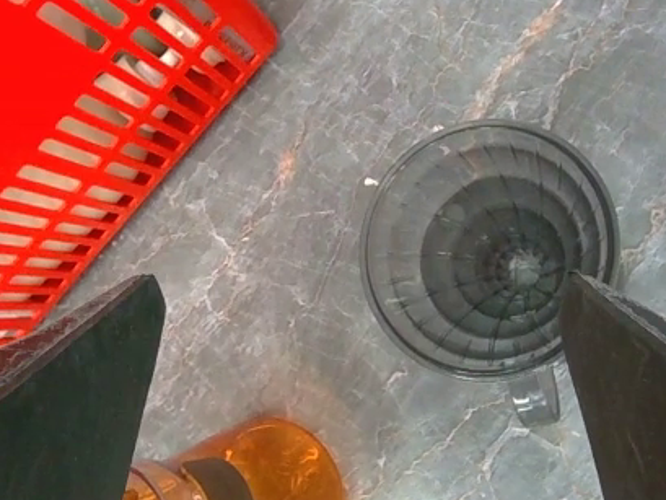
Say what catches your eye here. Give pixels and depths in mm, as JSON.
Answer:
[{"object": "dark grey cup", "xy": [486, 245], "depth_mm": 339}]

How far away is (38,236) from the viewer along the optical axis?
40.6 centimetres

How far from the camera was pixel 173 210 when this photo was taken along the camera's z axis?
45.4cm

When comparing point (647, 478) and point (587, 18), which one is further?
point (587, 18)

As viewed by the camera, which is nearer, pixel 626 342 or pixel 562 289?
pixel 626 342

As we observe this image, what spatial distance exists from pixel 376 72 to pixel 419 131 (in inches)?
1.85

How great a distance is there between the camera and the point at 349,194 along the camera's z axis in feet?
1.310

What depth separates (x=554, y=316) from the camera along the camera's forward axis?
0.316m

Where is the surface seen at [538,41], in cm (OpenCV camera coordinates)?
(11.0, -11.1, 36.3)

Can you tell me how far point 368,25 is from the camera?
41.1 cm

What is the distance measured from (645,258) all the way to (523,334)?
0.068 m

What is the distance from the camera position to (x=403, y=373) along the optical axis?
36.9cm

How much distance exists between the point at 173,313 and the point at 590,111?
0.270 m

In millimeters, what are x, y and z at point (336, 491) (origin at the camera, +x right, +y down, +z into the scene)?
(3, 124, 369)

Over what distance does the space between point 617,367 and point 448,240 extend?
208mm

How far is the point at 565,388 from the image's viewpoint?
0.333 m

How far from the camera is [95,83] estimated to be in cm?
35.6

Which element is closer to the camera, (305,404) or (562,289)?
(562,289)
